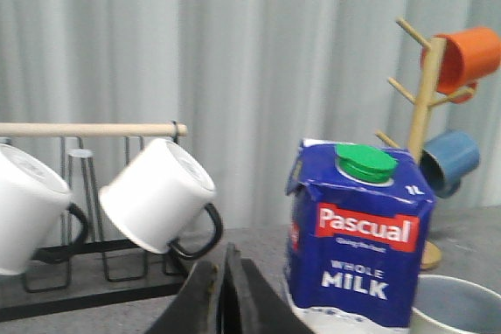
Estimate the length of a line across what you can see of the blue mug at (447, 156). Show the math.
True size ≈ 6.7 cm
Edges: (434, 137), (461, 178)
Size in pixels = √((461 − 434)² + (178 − 137)²) = 49 px
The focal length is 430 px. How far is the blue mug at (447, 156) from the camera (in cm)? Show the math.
Depth = focal length × true size ÷ size in pixels = 430 × 6.7 ÷ 49 = 58.8 cm
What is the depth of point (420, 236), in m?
0.243
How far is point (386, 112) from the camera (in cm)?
72.7
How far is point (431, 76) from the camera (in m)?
0.488
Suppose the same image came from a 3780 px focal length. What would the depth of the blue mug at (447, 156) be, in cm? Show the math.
Depth = focal length × true size ÷ size in pixels = 3780 × 6.7 ÷ 49 = 516.9 cm
